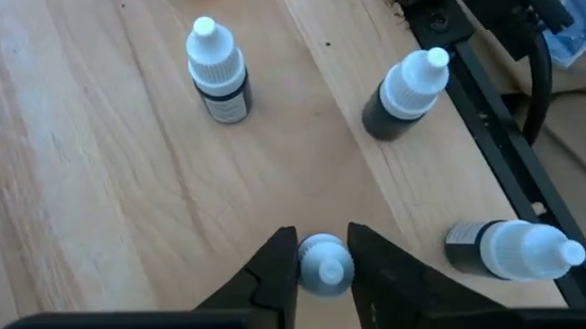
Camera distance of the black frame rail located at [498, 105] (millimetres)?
138

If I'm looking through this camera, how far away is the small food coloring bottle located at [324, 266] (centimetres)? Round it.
9

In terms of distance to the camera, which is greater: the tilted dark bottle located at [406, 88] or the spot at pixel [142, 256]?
spot at pixel [142, 256]

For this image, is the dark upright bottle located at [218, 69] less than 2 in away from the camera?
No

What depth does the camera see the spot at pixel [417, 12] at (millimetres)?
143

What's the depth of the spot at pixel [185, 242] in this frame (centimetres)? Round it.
12

